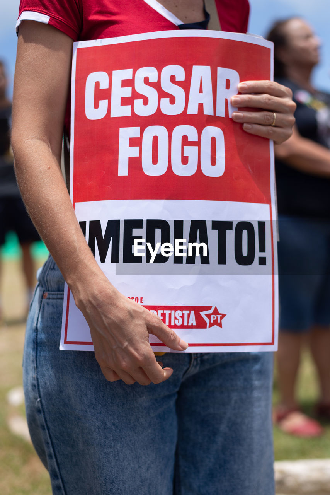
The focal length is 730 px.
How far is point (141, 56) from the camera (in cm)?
106.9
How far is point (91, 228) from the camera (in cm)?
106.9
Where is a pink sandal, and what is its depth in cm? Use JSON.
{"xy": [296, 423], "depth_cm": 234.0}
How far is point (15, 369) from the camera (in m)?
3.10
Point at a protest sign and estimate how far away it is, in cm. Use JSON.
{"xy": [176, 186], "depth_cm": 106.3}
